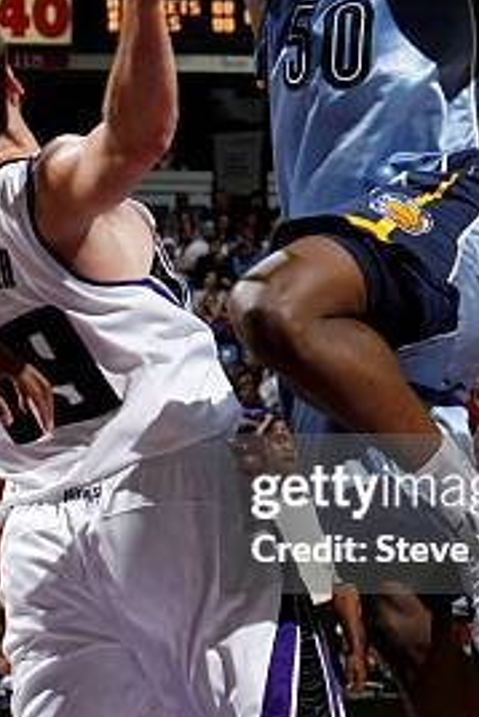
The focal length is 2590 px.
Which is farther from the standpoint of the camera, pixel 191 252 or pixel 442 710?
pixel 191 252

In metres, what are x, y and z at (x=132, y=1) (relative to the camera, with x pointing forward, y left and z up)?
(4.77, 0.20, 0.66)

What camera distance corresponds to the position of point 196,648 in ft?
17.2

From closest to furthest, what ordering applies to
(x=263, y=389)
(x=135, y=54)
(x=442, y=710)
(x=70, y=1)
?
(x=135, y=54) → (x=442, y=710) → (x=263, y=389) → (x=70, y=1)

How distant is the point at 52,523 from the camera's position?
529 cm

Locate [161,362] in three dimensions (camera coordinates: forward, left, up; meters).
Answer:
(5.34, 0.16, -0.01)

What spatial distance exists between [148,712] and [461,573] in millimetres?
750

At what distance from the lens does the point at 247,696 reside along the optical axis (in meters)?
5.21

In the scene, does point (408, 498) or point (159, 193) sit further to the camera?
point (159, 193)

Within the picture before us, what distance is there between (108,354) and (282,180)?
931 mm

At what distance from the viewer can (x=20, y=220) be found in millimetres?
5175

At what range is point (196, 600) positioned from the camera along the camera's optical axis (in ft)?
17.2

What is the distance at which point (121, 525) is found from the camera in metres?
5.23

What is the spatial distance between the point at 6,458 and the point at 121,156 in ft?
2.68

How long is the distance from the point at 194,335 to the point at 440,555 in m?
0.77

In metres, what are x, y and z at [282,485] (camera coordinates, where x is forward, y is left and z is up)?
(5.77, -0.10, -0.28)

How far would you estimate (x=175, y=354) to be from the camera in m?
5.36

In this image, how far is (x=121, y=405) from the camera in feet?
17.5

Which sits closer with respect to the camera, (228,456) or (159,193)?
(228,456)

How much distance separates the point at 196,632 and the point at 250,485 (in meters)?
0.40

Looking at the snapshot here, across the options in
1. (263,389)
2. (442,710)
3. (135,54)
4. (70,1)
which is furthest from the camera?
(70,1)

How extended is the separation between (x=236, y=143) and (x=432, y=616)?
24.3m

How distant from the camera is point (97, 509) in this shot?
525 cm
